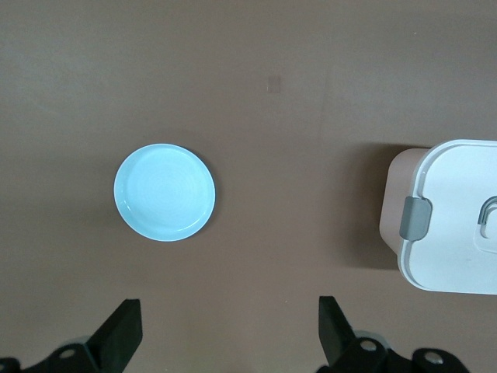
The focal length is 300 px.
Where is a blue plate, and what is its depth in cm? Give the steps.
Pixel: (165, 190)
Opposite edges: (114, 192), (214, 192)
Size in the image = 214 - 114 = 100 px
Actual size ≈ 18.6 cm
Distance from the camera = focal length * actual size / size in the image = 300 * 18.6 / 100 = 55.8 cm
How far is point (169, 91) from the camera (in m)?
0.534
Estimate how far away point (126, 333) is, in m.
0.132
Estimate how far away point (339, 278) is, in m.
0.622
